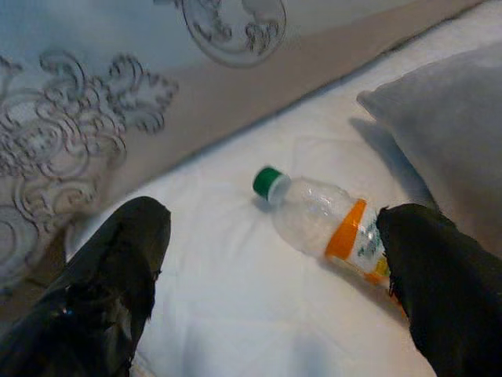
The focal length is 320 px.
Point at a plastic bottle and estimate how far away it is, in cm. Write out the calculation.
Pixel: (321, 216)
Edges: (310, 255), (339, 188)
Size in pixels = sqrt((339 - 310)^2 + (255 - 188)^2) = 73 px
Physical size: about 6.8 cm
Depth = focal length * physical size / size in pixels = 320 * 6.8 / 73 = 29.8 cm
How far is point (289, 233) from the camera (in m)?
0.30
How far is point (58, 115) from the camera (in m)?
0.24
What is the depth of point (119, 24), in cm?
24.1
